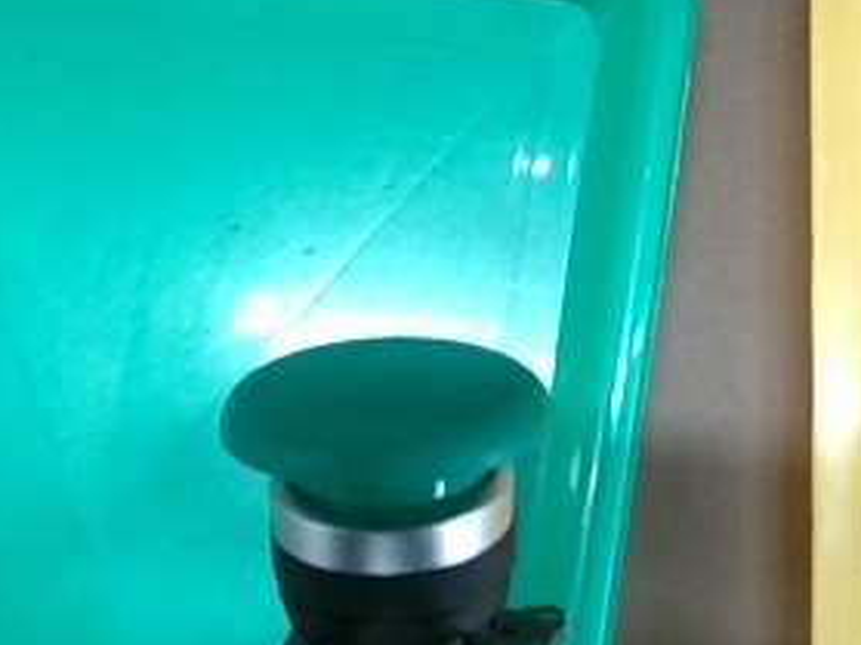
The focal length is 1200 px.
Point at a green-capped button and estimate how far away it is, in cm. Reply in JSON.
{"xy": [381, 430], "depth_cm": 13.5}
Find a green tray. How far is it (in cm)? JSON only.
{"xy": [32, 131], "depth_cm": 30.6}
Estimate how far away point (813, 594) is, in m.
0.261
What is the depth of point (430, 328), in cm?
29.6
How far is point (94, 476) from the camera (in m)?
0.297
